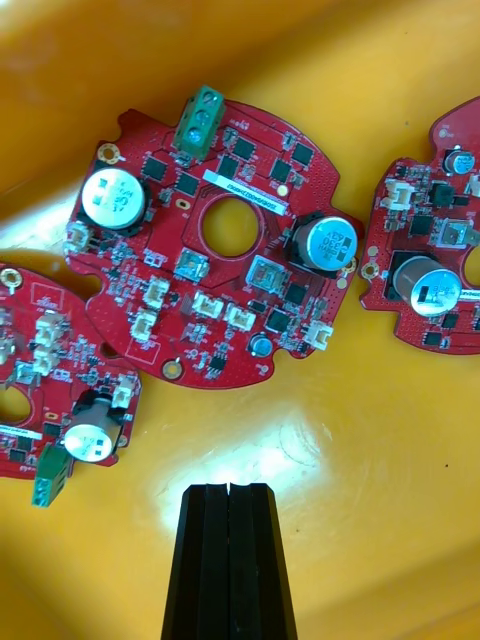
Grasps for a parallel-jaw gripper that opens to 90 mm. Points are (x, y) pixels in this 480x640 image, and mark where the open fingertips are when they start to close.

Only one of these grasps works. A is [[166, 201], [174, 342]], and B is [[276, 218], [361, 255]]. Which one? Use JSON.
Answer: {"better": "B", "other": "misses"}

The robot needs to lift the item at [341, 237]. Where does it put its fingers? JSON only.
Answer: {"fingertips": [[315, 310], [322, 174]]}

